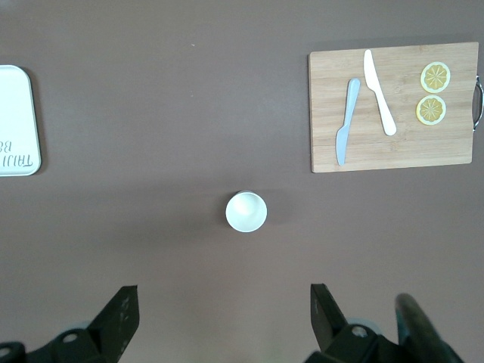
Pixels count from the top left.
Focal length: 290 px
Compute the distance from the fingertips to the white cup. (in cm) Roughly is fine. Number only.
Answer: 44
